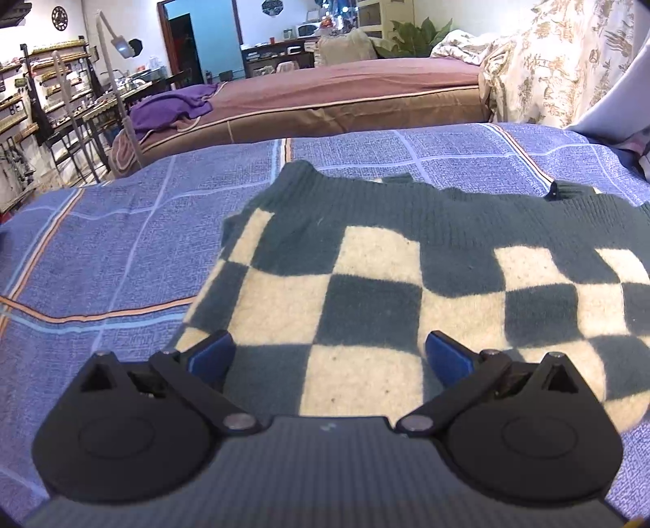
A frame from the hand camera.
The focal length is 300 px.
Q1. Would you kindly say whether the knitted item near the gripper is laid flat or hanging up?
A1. Laid flat

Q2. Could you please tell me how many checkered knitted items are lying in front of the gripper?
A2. There is one checkered knitted item.

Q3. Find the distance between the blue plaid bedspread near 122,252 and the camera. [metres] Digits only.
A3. 0.260

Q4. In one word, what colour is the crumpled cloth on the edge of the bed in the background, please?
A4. Purple

